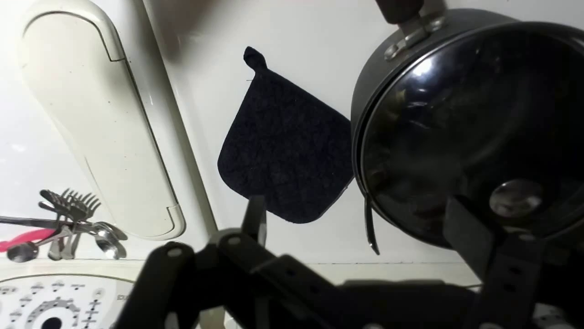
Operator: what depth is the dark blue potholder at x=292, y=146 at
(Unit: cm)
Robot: It's about 39.5cm away.
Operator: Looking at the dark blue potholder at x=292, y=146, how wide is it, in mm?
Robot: Best guess: 161mm.
